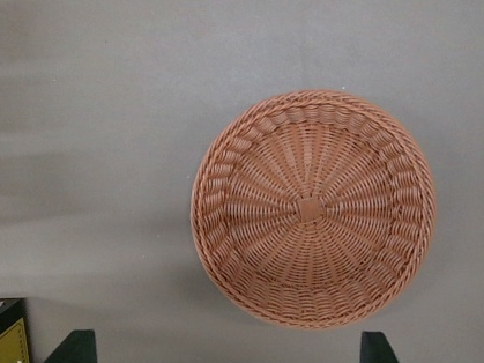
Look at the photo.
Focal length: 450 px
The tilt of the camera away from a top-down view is 8°.
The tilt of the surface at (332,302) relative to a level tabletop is 49°.
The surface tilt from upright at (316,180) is 89°.
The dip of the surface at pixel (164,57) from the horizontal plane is 0°.
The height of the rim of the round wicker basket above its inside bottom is 4.6 cm.
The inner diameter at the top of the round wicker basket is 27.5 cm.
